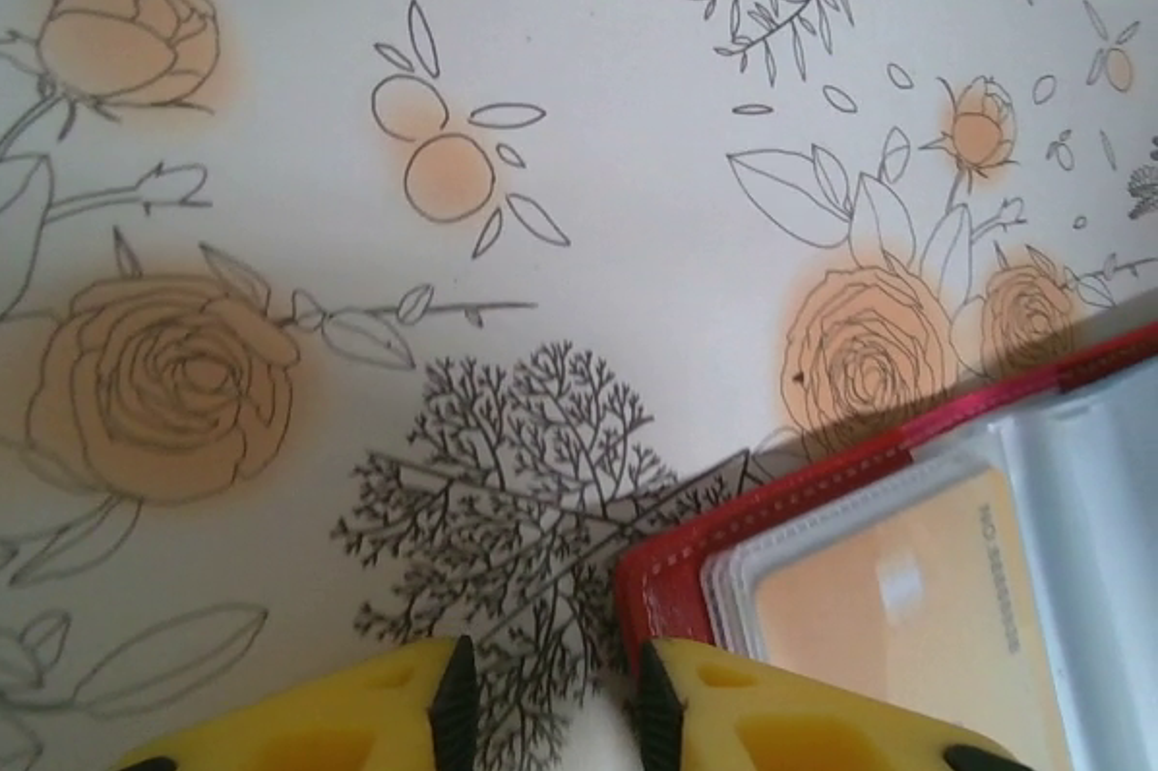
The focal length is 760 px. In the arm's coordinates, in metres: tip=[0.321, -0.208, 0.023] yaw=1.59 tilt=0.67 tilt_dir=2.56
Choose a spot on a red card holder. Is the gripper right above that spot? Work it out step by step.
Red card holder: pixel (661, 603)
Where the gripper would land: (535, 658)
Offset right in the picture ≈ 0.015 m
Offset up in the picture ≈ 0.007 m
Picture right, in the arm's axes = (cos(yaw), sin(yaw)) = (cos(1.59), sin(1.59)) = (-0.019, 1.000)
Picture up, in the arm's axes = (-sin(yaw), cos(yaw)) = (-1.000, -0.019)
Move = offset right × picture right + offset up × picture up = 0.015 × (-0.019, 1.000) + 0.007 × (-1.000, -0.019) = (-0.007, 0.015) m
New position = tip + move = (0.321, -0.208) + (-0.007, 0.015) = (0.314, -0.193) m
Length of the move = √((-0.007)² + 0.015²) = 0.017 m
Lined up (within 0.02 m)? 0.017 < 0.02, so yes
